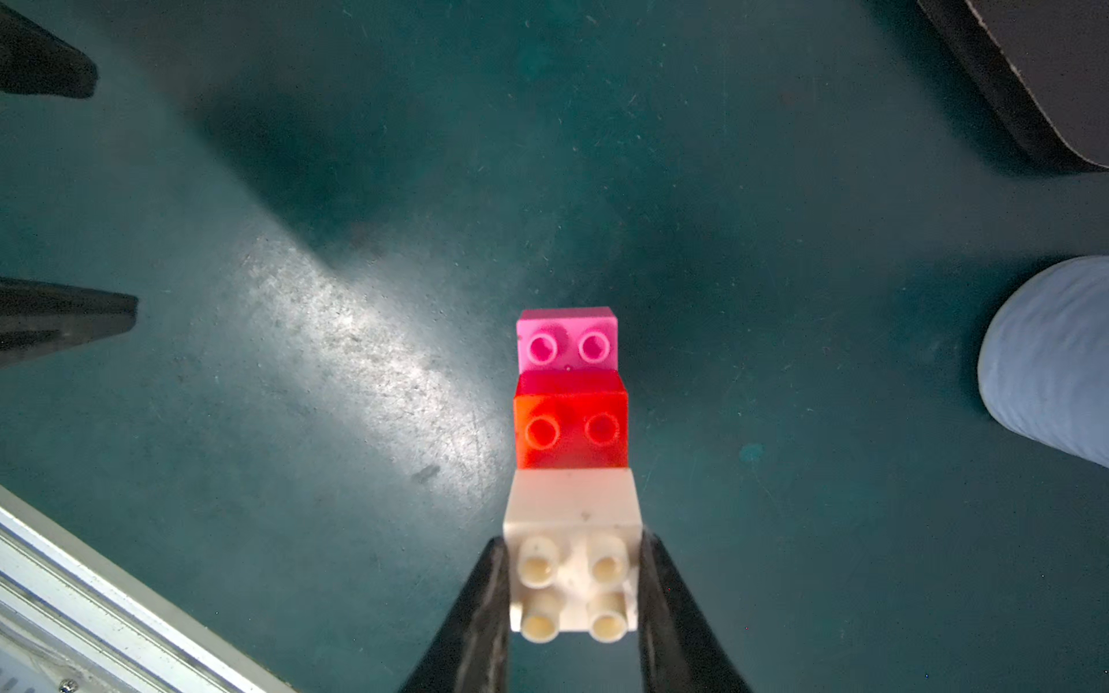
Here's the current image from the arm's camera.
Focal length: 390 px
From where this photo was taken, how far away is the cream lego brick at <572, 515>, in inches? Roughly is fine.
3
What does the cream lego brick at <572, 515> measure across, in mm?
29
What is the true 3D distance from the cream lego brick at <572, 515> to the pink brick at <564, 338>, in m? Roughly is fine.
0.05
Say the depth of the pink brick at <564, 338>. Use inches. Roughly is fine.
5
